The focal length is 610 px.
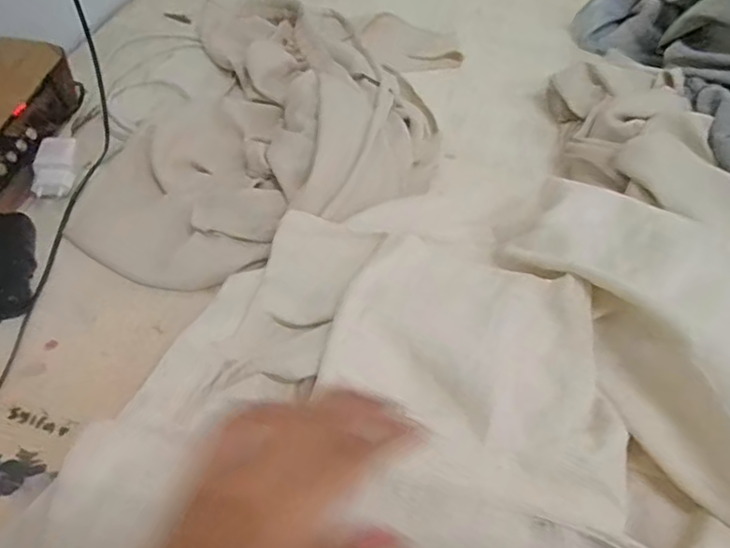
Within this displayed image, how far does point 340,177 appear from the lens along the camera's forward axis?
1.725ft

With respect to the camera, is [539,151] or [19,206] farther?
[539,151]

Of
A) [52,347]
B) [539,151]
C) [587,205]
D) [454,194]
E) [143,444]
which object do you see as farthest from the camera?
[539,151]

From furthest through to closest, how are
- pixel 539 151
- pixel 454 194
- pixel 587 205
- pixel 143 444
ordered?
pixel 539 151
pixel 454 194
pixel 587 205
pixel 143 444

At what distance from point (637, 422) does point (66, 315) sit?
1.385ft

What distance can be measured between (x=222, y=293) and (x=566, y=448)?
25.7cm

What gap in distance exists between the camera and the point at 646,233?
0.487 m

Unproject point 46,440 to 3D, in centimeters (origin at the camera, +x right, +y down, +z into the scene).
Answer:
(-21.2, 11.1, 39.5)

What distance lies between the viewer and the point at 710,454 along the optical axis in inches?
14.93

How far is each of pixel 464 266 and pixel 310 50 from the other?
338 mm

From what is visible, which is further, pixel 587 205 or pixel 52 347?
pixel 587 205

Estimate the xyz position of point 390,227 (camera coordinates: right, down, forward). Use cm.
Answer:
(2.1, -3.9, 51.6)

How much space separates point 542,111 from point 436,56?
0.487 ft

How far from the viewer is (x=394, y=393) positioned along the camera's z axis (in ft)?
1.278

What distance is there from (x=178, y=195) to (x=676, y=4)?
61.2cm

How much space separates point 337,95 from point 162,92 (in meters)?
0.215

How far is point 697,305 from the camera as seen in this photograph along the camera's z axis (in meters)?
0.425

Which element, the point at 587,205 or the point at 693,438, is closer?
the point at 693,438

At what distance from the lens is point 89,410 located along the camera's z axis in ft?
1.353

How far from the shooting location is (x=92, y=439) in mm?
352

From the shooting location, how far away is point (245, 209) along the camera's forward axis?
529 mm

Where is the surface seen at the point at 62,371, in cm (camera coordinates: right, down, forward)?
(-21.9, 7.0, 42.9)

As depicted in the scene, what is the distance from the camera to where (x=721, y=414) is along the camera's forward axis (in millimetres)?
371
